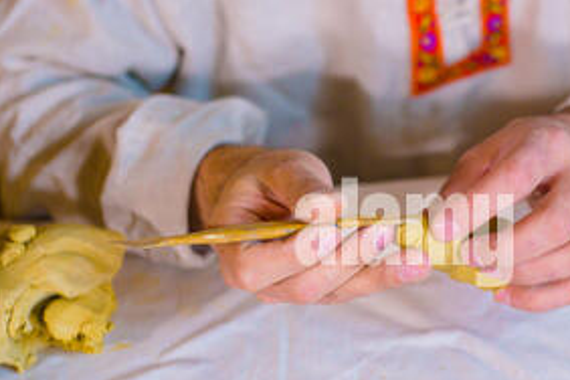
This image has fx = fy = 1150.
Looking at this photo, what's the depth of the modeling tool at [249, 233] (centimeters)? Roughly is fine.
68 cm

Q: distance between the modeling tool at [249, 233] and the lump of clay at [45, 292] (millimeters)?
149 mm

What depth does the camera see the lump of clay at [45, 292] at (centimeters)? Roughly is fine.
73 cm

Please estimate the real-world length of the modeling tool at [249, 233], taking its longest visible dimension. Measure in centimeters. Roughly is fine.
17 cm

